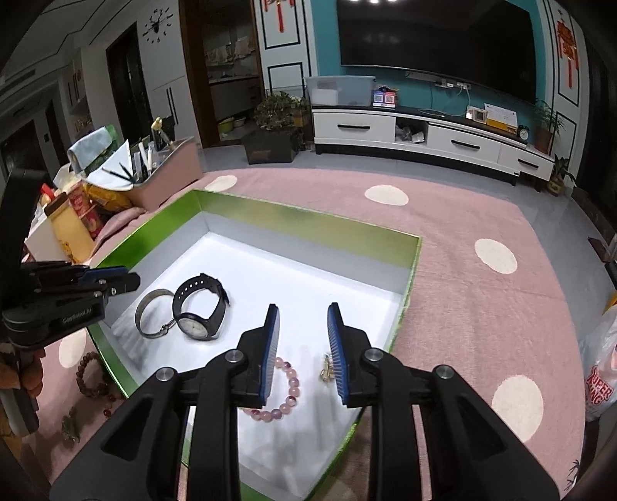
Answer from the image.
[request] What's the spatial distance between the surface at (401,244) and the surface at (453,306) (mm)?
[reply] about 94 mm
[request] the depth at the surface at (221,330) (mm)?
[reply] about 204 mm
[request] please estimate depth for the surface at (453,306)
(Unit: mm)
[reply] about 198 mm
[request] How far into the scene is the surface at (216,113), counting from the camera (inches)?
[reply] about 99.9 in
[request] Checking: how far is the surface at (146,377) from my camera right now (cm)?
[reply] about 16.2 cm
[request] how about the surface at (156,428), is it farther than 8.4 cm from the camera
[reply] no
